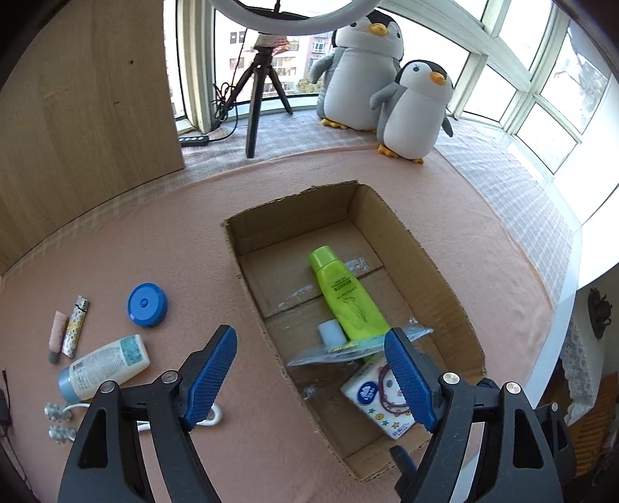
Question: Estimate how far from the lens the blue round case near 146,304 is. Give it in inches.
Answer: Roughly 8.3 inches from the viewpoint.

Question: How far is the small pale cap near 330,332 from me, looking through this camera (inches)?
Answer: 8.8 inches or so.

Question: Which is closer to where the photo was taken from, the pink mat near 155,231 or the surface at 478,109?
Answer: The pink mat near 155,231 is the nearer one.

Question: Between the surface at 471,181 and the green tube near 344,294, what's closest to the camera?
Answer: The green tube near 344,294 is closest.

Question: Does the cardboard box near 435,274 lie farther from the camera than the surface at 322,75?
Answer: no

Question: From this vantage point, how far off is the surface at 471,368 (inches)?
Answer: Roughly 7.6 inches.

